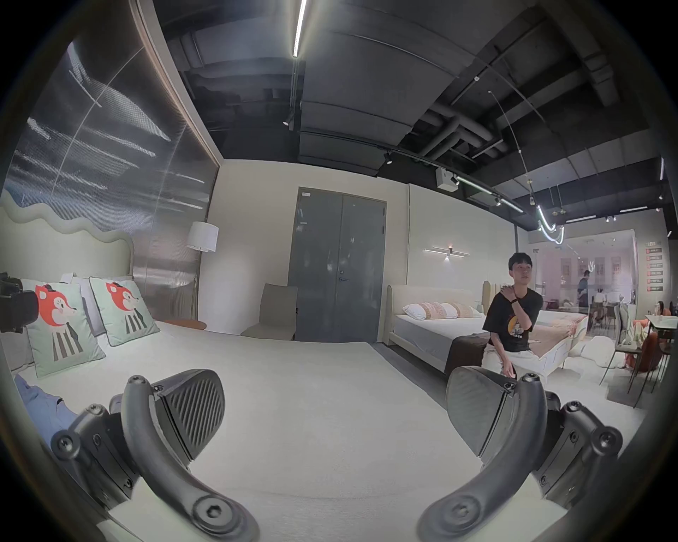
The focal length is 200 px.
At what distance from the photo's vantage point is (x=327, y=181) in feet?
9.78

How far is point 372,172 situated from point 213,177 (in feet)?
8.49

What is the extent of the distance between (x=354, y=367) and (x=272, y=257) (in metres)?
2.22

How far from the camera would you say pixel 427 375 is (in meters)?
1.86

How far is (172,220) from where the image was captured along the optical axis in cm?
169.8

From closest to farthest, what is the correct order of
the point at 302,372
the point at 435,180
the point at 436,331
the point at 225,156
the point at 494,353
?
the point at 302,372, the point at 494,353, the point at 436,331, the point at 225,156, the point at 435,180

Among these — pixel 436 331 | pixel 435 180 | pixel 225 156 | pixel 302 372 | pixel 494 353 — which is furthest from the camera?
pixel 435 180

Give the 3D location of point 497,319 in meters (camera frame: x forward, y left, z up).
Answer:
(1.124, -1.136, -0.343)

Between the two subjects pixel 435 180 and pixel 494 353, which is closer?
pixel 494 353

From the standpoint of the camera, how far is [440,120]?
231.1 cm

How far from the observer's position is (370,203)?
122.92 inches

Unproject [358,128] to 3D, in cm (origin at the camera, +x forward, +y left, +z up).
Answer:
(206.1, -24.0, 176.3)

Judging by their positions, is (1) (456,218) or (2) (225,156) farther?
(1) (456,218)

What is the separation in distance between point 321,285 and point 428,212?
232.8 centimetres

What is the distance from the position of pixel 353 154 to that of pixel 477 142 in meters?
2.32

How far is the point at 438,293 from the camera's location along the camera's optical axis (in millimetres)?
3087

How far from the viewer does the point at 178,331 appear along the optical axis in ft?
3.34

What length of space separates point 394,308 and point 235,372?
2.51 m

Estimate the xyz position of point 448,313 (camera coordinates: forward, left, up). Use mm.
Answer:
(2659, -1632, -615)

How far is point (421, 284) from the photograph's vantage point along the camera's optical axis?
10.645 ft

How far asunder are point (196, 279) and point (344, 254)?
2.25 metres

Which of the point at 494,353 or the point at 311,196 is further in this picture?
the point at 311,196

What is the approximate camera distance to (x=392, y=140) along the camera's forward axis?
220.3 cm
